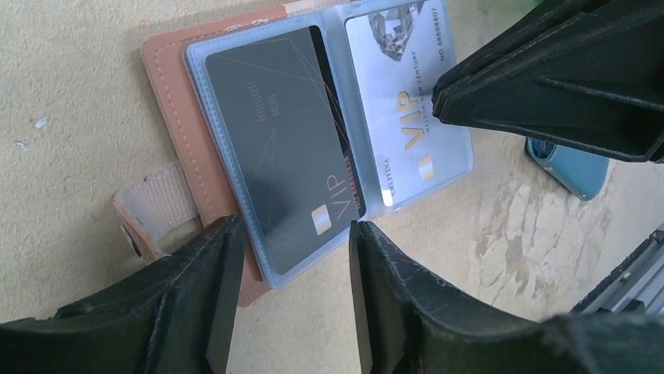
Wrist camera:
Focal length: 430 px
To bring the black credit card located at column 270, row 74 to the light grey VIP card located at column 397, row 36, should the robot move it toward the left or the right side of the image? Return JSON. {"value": "right"}
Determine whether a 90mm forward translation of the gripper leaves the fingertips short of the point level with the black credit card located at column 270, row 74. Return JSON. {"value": false}
